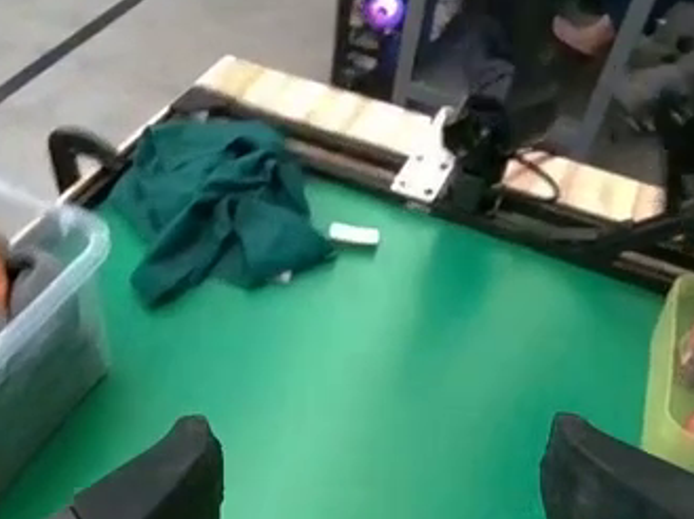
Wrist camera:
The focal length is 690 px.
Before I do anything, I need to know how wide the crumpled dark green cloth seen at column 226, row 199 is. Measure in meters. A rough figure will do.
The breadth of the crumpled dark green cloth seen at column 226, row 199 is about 0.19 m.
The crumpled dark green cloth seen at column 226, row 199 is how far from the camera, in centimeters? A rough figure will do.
Relative to the camera, the crumpled dark green cloth seen at column 226, row 199 sits at a depth of 70 cm.
